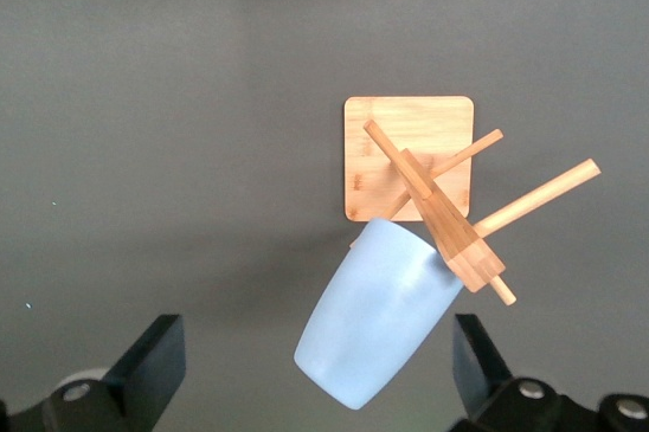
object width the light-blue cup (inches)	2.7
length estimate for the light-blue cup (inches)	4.3
